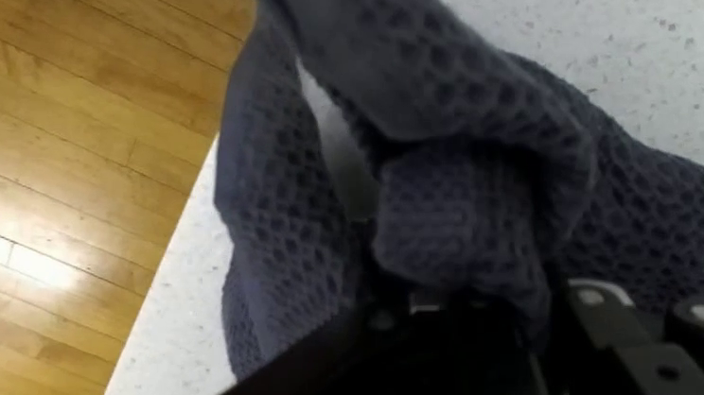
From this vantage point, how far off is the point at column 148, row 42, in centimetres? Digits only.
109.9
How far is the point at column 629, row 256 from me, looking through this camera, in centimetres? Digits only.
15.6
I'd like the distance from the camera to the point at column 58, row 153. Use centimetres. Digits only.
119.1
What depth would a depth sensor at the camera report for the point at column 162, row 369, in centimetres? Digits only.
27.3
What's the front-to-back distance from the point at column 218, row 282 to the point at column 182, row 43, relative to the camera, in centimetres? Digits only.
84.3
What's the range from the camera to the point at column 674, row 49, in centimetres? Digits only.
21.0
